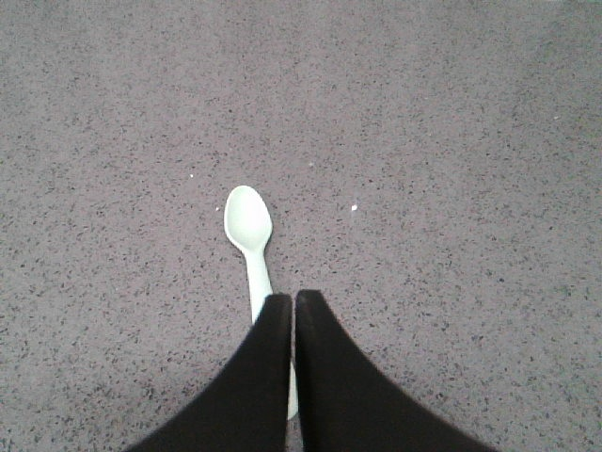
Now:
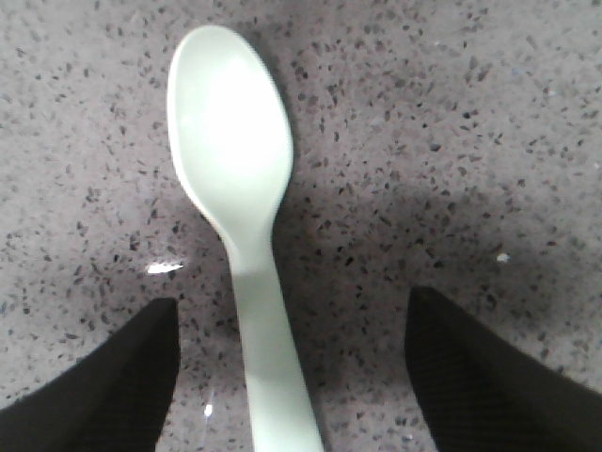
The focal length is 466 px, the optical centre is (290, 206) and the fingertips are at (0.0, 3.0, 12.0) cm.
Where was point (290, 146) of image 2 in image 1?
[271, 226]
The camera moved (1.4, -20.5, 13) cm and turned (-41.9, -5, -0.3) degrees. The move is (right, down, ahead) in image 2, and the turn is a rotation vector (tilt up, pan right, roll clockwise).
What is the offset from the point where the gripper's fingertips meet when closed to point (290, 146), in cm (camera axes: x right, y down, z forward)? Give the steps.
In image 1: (271, 226)
Lens distortion: small
With the camera's turn undone = (271, 226) rotated by (41.9, 5, 0.3) degrees = (315, -178)
Disparity in y = -178 - 146 = -324 px
Pixels from centre = -178 - 206 = -384 px
Depth = (focal length * move down - pixels from centre * move ahead) / disparity = (466 * (-20.5) - (-384) * 13) / (-324) = (-9553 - (-4992)) / (-324) = -4561 / (-324) = 14.1 cm
Right of the camera = (x - centre x) * depth / focal length = (290 - 290) * 14.1 / 466 = 0.0 cm
Down from the camera = (y - centre y) * depth / focal length = (146 - 206) * 14.1 / 466 = -1.8 cm
Offset = (right, down, depth) - fingertips = (0.0, -1.8, 14.1) - (0.0, 3.0, 12.0) = (0.0, -4.8, 2.1) cm
If I closed now, would that point be between the fingertips? no
